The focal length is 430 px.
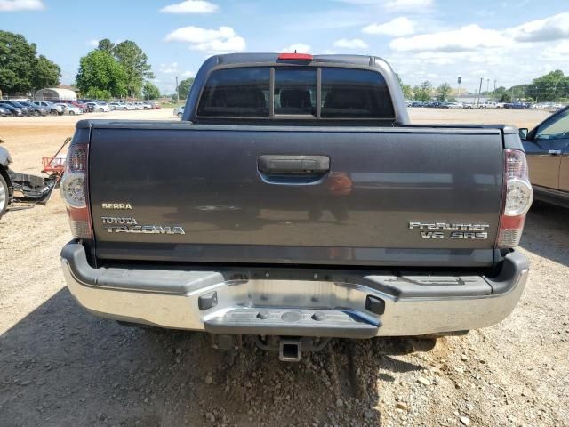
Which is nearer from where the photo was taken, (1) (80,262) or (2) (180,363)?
(1) (80,262)

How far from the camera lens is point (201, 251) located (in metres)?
2.35

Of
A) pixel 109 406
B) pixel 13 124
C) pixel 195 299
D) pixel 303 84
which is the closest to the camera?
pixel 195 299

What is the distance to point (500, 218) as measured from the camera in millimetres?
2215

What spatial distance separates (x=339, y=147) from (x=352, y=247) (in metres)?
0.54

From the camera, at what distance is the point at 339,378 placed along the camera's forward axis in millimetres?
2930

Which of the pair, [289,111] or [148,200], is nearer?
[148,200]

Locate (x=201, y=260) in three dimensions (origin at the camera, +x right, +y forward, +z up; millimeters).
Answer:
(-460, 2375, -258)

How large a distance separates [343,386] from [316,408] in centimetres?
28

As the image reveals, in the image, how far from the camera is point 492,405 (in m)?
2.71

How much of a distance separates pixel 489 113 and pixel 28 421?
68.5 m

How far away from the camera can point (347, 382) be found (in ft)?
9.52

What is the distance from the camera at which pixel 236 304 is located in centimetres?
238

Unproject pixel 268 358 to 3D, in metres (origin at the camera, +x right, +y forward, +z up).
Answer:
(-0.12, 3.13, -1.05)

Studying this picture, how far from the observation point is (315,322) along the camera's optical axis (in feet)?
7.37

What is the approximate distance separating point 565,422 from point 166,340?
2751 mm

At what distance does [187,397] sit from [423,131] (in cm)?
217

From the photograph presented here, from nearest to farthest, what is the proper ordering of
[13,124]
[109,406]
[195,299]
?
[195,299], [109,406], [13,124]

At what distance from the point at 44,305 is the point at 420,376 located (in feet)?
11.0

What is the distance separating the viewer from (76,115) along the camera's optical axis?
53.5 metres

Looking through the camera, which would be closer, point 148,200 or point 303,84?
point 148,200

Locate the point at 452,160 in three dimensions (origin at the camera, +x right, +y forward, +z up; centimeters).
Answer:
(85, 217, 27)

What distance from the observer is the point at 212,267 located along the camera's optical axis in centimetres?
241
